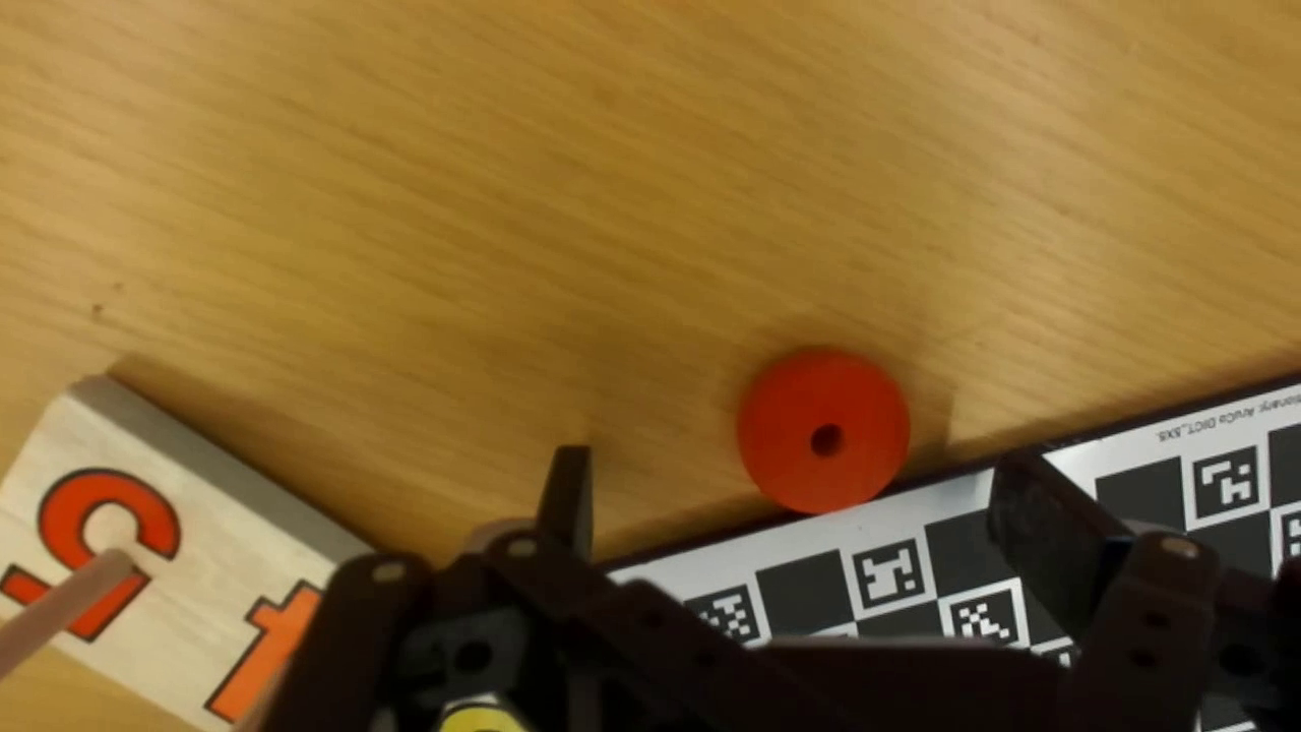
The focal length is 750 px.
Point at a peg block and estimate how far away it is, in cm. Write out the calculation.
Location: (208, 554)
Opposite edges: (89, 667), (227, 452)
Size in the image = √((227 − 89)² + (667 − 452)²) = 255 px
Actual size ≈ 5.5 cm
Distance from the camera = focal length × actual size ÷ size in the image = 750 × 5.5 ÷ 255 = 16.2 cm
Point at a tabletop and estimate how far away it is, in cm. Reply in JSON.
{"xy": [407, 202], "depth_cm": 14.5}
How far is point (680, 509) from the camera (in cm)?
17.1
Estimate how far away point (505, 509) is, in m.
0.17
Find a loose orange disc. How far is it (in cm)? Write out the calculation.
Location: (803, 407)
Opposite edges: (736, 430), (910, 430)
Size in the image = 910 − 736 = 174 px
Actual size ≈ 3.7 cm
Distance from the camera = focal length × actual size ÷ size in the image = 750 × 3.7 ÷ 174 = 15.9 cm
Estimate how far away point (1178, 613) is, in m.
0.09
